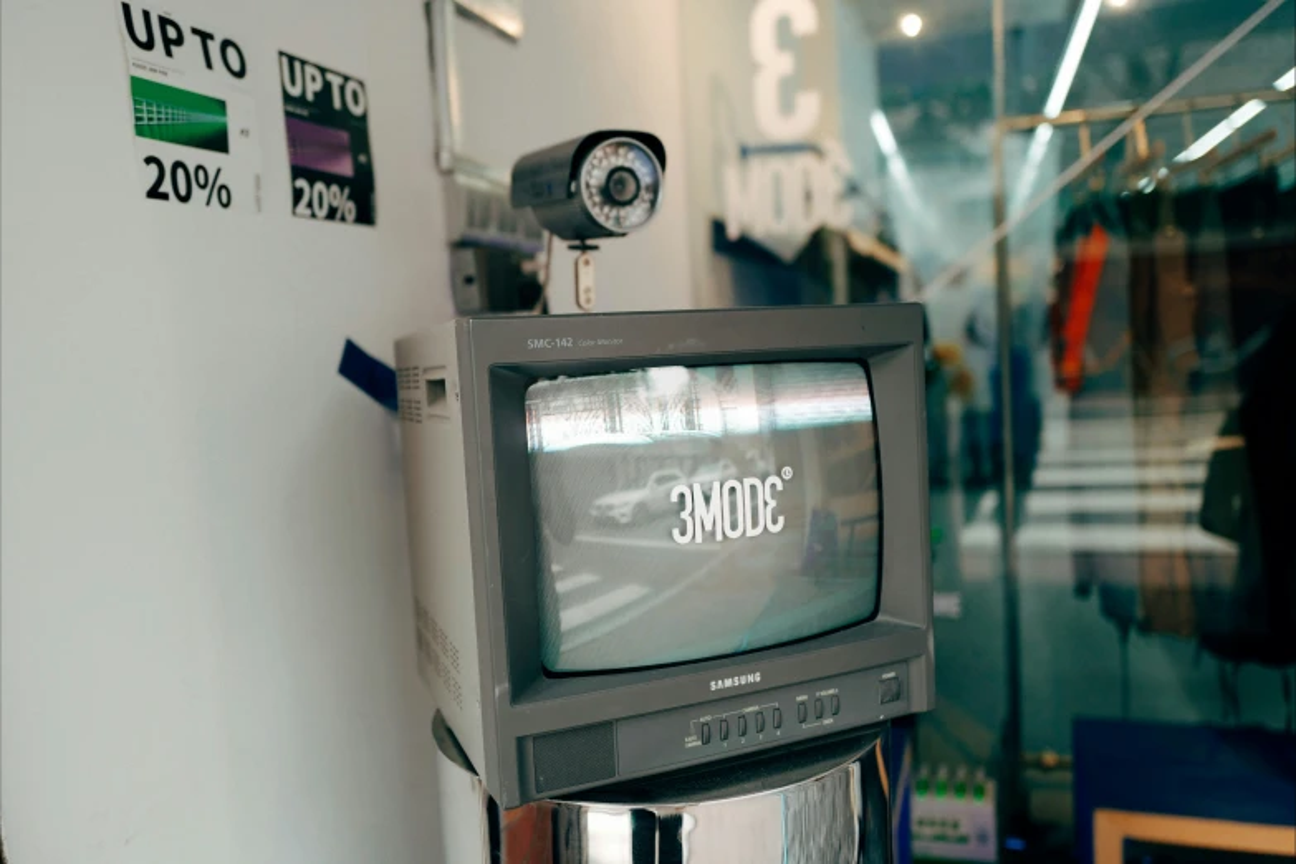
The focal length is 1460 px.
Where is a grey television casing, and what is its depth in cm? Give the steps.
Pixel: (500, 548)
Endpoints: (411, 558), (927, 538)
Size in pixels = sqrt((927 - 411)^2 + (558 - 538)^2) = 516 px
Physical size: about 33.9 cm
Distance from the camera = focal length * physical size / size in pixels = 1460 * 33.9 / 516 = 95.9 cm
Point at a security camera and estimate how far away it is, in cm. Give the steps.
Pixel: (591, 184)
Endpoints: (512, 199), (664, 171)
Size in pixels = sqrt((664 - 512)^2 + (199 - 171)^2) = 155 px
Physical size: about 11.7 cm
Distance from the camera = focal length * physical size / size in pixels = 1460 * 11.7 / 155 = 110.2 cm
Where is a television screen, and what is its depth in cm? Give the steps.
Pixel: (702, 512)
Endpoints: (540, 552), (878, 465)
Size in pixels = sqrt((878 - 540)^2 + (552 - 465)^2) = 349 px
Physical size: about 23.5 cm
Distance from the camera = focal length * physical size / size in pixels = 1460 * 23.5 / 349 = 98.3 cm
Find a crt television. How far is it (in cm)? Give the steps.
Pixel: (664, 533)
Endpoints: (416, 583), (922, 484)
Size in pixels = sqrt((922 - 416)^2 + (583 - 484)^2) = 516 px
Physical size: about 34.5 cm
Distance from the camera = focal length * physical size / size in pixels = 1460 * 34.5 / 516 = 97.6 cm
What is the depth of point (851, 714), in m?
1.033
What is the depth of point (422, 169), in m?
1.271
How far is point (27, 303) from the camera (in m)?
0.894
